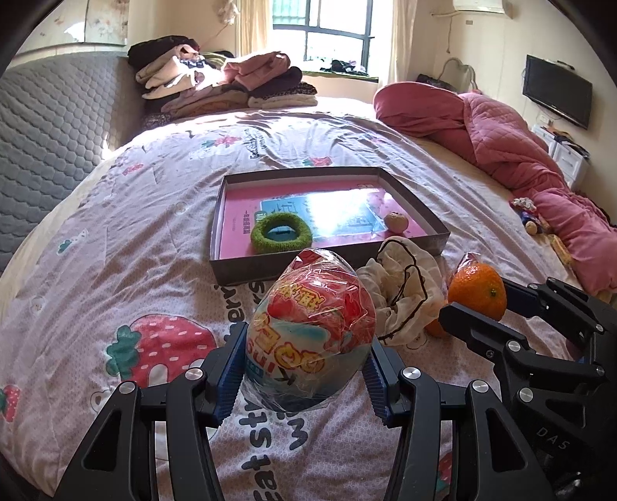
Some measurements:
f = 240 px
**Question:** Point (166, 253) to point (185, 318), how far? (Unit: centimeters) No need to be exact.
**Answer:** 11 cm

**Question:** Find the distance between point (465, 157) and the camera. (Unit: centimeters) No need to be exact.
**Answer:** 71 cm

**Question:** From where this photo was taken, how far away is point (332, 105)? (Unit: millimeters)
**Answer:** 1186 mm

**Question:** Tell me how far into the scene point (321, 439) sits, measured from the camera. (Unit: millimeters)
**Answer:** 137 mm

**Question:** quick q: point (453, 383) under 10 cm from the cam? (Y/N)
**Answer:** N

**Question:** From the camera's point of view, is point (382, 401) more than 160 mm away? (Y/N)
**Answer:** N

